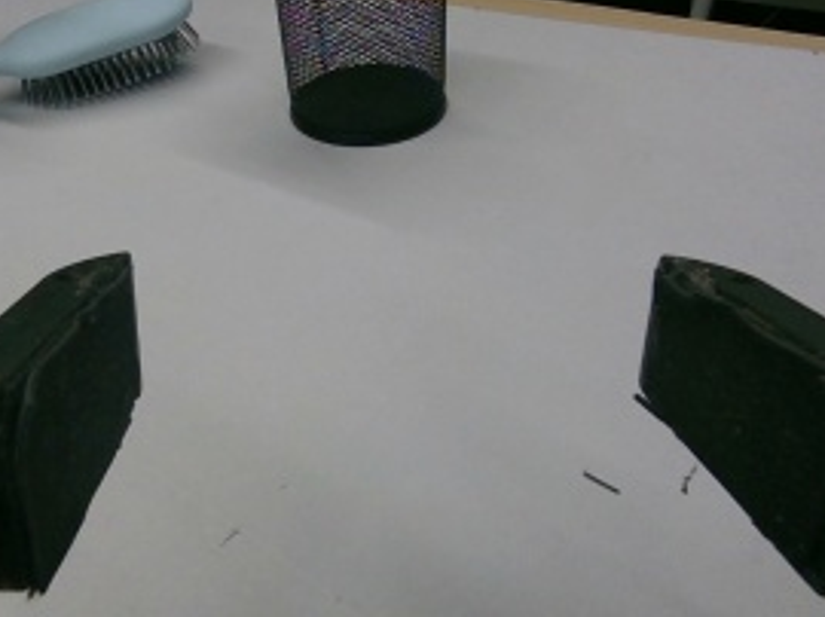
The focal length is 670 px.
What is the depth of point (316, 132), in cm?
33.3
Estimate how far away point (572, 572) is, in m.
0.161
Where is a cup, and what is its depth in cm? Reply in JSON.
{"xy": [365, 13], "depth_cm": 28.6}
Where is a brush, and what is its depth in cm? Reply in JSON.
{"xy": [38, 47], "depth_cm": 37.1}
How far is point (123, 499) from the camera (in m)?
0.186
